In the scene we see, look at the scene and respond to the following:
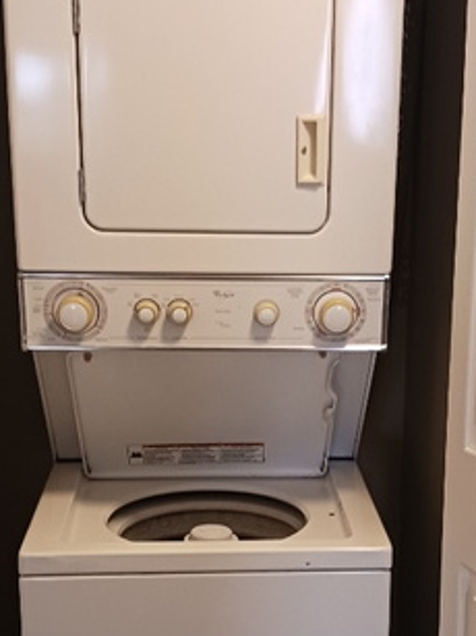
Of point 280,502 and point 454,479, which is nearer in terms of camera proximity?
point 454,479

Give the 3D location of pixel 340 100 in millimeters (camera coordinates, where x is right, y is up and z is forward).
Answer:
(159, 331, 1888)

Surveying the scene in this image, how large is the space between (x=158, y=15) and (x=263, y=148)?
25cm

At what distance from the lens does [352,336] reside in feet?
6.43

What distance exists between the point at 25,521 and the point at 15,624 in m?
0.22

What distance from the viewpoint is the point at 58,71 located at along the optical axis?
1.87 metres

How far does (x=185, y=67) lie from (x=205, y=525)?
80 cm

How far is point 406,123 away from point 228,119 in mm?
593

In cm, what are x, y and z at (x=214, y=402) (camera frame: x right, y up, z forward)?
(-4, -15, 212)

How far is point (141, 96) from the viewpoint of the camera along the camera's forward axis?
188cm

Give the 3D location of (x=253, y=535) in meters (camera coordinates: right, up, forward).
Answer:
(0.03, -0.39, 2.14)

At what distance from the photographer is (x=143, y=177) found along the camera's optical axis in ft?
6.22

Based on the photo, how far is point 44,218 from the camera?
1902 mm

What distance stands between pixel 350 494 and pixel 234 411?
10.1 inches

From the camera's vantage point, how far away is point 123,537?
204cm

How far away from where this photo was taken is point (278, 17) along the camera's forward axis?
1858mm

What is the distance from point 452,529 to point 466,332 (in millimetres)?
307

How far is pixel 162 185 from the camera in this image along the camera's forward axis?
6.23 feet

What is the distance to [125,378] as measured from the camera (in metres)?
2.07
